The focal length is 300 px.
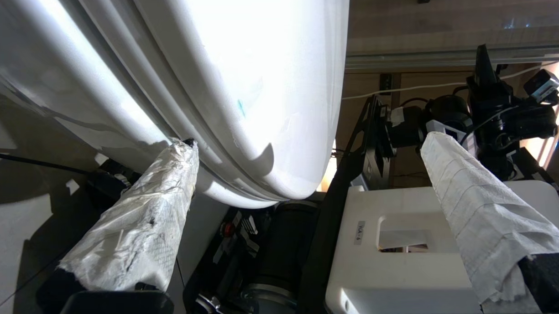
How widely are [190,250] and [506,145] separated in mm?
600

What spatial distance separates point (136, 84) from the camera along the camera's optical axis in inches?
4.36

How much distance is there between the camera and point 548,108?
504 millimetres

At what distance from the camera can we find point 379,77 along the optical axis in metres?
1.15

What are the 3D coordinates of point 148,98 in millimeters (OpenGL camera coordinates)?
(-52, 23, -116)

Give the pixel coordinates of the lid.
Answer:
(247, 84)

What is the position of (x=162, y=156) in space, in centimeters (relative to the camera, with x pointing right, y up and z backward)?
(-4.5, 0.0, -11.3)

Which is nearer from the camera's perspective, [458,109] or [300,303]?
[300,303]

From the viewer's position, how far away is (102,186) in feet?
1.42

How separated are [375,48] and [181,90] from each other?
1101mm

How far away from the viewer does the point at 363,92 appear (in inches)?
47.23

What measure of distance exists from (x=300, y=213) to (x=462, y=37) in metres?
0.90

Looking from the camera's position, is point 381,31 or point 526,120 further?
point 381,31

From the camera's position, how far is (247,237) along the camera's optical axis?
24.76 inches

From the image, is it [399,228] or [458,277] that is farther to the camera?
[399,228]

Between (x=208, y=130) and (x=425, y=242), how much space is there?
1.296 feet

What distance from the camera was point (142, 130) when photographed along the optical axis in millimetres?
120

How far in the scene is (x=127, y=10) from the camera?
8.9 centimetres
